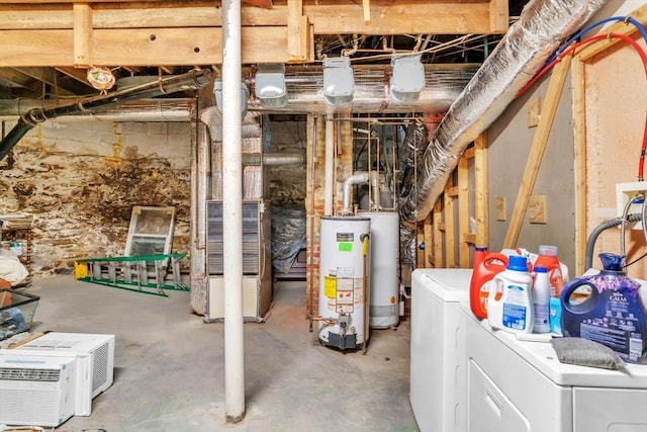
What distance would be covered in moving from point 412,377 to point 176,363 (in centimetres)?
181

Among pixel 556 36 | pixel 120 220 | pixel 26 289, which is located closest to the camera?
pixel 556 36

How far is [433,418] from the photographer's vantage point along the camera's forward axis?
1.56 m

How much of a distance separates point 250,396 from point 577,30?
8.57 feet

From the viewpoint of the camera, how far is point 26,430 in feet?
5.84

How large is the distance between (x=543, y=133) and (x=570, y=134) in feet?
0.55

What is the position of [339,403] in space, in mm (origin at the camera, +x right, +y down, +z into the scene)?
(99, 1177, 2086)

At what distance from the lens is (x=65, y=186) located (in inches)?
211

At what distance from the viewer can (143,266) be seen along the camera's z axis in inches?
198

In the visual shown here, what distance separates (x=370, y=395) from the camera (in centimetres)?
217

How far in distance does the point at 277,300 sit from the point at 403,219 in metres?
1.96

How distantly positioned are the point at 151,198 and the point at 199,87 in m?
3.23

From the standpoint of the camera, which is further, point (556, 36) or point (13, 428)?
point (13, 428)

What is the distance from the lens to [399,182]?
4352 millimetres

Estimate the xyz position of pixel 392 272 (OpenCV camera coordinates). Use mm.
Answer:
(712, 582, 3404)

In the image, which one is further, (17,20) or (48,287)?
(48,287)

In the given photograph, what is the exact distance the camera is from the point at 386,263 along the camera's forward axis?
134 inches

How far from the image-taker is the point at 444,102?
2357mm

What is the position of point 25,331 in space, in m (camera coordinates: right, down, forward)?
(-2.72, 1.05, 3.03)

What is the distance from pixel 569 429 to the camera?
29.5 inches

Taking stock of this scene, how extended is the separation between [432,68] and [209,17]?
1516 mm

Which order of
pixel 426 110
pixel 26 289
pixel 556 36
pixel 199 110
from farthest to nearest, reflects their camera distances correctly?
pixel 26 289 → pixel 199 110 → pixel 426 110 → pixel 556 36

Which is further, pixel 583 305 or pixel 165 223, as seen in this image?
pixel 165 223
